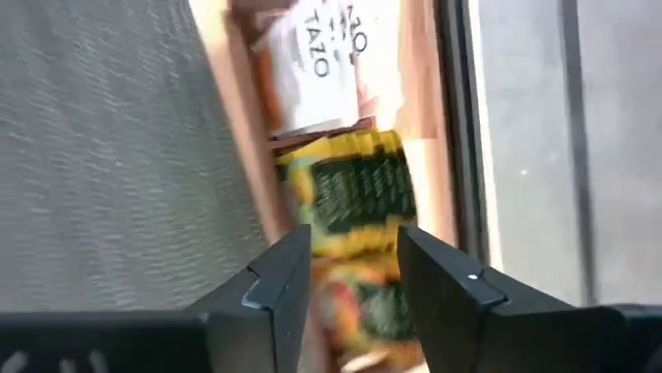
**Question:** how far till the fingertips are even with the yellow packet at (356, 202)
1) 13 cm 2) 4 cm 3) 8 cm
**Answer:** 3) 8 cm

**Question:** Tell me if the tool tip is pointed at the yellow packet at (356, 202) with no more than 0.8 cm of miss.
1) No 2) Yes
**Answer:** 1) No

